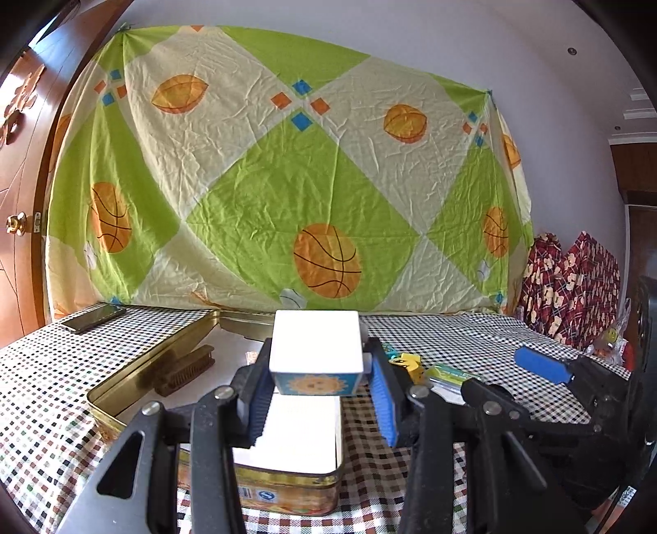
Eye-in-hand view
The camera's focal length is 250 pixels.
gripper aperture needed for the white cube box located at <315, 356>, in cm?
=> 3.8 cm
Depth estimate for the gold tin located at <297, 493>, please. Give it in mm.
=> 104 mm
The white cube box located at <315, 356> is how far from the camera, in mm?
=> 99 mm
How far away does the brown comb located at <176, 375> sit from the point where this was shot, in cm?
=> 22.3 cm
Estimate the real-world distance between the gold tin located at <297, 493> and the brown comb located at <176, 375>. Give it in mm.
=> 185 mm
